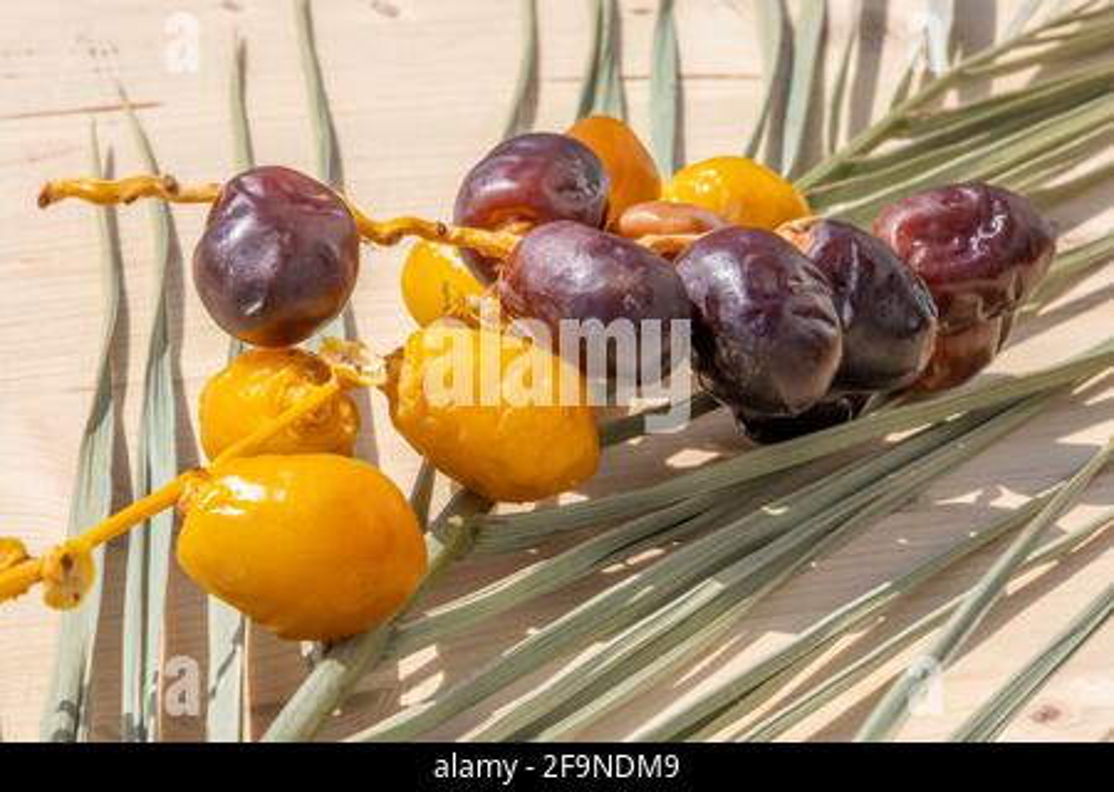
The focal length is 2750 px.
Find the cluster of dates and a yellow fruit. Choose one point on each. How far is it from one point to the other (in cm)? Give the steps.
Cluster of dates: at (558, 266), depth ≈ 42.6 cm
Yellow fruit: at (303, 543), depth ≈ 40.7 cm
Difference across the image ≈ 5.6 cm
Depth difference = 42.6 - 40.7 = 1.9 cm
Distance = √(difference across the image² + depth difference²) = √(5.6² + 1.9²) = 5.9 cm
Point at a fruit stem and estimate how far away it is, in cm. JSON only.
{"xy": [362, 223], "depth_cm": 43.9}
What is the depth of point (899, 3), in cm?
58.0
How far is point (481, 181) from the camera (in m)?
0.455
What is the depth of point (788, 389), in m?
0.430
